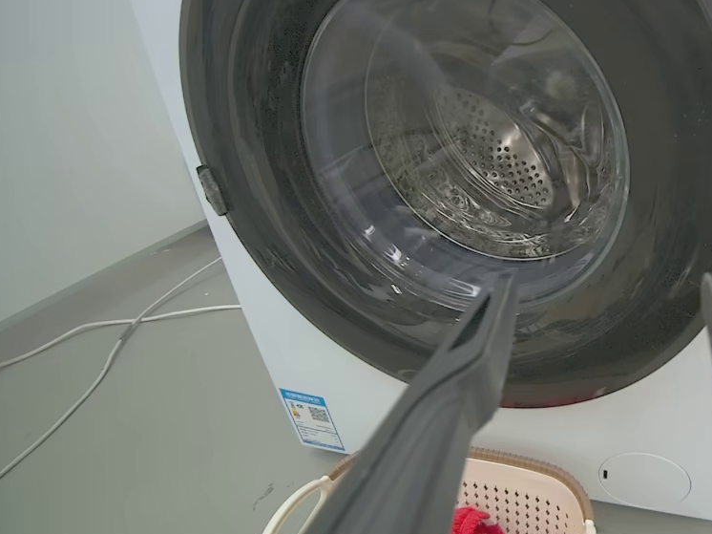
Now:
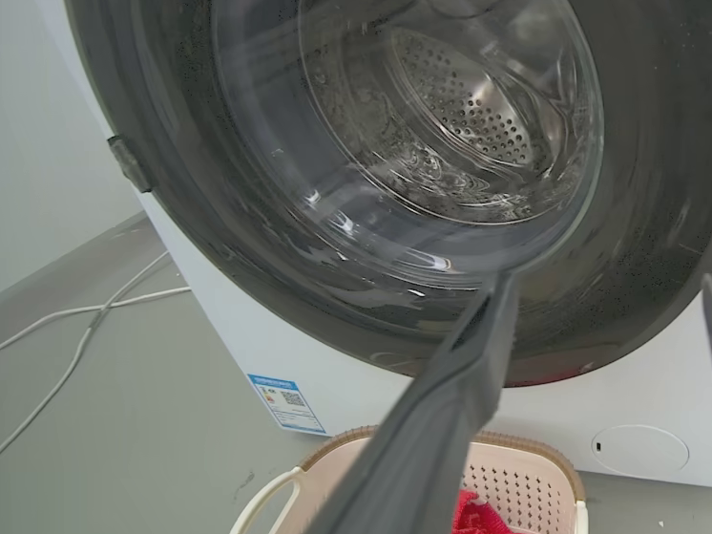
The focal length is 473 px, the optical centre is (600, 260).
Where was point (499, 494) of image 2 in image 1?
[509, 515]
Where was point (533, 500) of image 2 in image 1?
[541, 522]
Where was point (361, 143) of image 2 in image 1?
[406, 182]
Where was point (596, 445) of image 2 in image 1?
[604, 473]
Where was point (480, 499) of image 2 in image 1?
[490, 519]
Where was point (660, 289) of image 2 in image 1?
[671, 321]
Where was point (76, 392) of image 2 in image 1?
[104, 401]
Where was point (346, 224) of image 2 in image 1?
[396, 254]
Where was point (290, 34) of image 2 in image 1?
[364, 90]
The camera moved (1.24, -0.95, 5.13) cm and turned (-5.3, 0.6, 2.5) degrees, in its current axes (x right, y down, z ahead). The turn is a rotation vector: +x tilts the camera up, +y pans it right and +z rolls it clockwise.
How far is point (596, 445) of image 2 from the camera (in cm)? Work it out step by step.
In image 1: (604, 473)
Lens distortion: small
Without the rotation = (604, 473) rotated by (5.3, -0.6, -2.5) degrees = (607, 422)
Disparity in y = 422 - 445 = -23 px
Pixels from centre = 422 - 260 = 162 px
Depth = (focal length * move down - pixels from centre * move ahead) / disparity = (473 * (-0.95) - 162 * 5.13) / (-23) = (-449.35 - 831.06) / (-23) = -1280.41 / (-23) = 55.7 cm
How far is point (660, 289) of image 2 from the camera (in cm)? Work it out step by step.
In image 1: (671, 321)
Lens distortion: small
Without the rotation = (671, 321) rotated by (5.3, -0.6, -2.5) degrees = (667, 274)
Disparity in y = 274 - 289 = -15 px
Pixels from centre = 274 - 260 = 14 px
Depth = (focal length * move down - pixels from centre * move ahead) / disparity = (473 * (-0.95) - 14 * 5.13) / (-15) = (-449.35 - 71.82) / (-15) = -521.17 / (-15) = 34.7 cm
